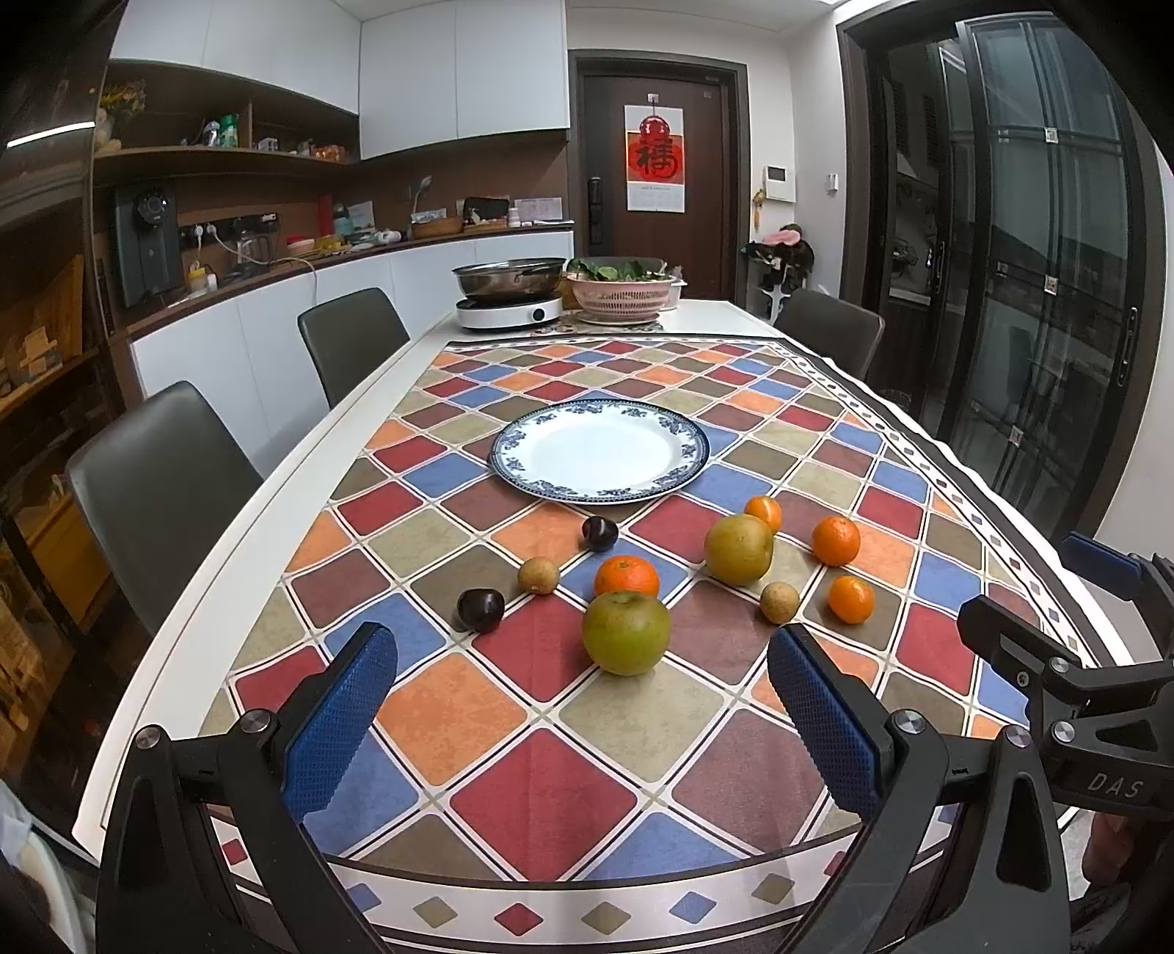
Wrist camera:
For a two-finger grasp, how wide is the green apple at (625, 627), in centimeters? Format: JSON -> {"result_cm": 4.6}
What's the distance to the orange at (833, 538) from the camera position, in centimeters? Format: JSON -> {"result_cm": 29.5}
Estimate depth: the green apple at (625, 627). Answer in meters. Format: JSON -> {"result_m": 0.223}
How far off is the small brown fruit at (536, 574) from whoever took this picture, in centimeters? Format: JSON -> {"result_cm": 28.9}
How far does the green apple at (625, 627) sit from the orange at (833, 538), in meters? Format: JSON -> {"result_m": 0.182}
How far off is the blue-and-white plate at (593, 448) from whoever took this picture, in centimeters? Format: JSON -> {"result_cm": 46.5}
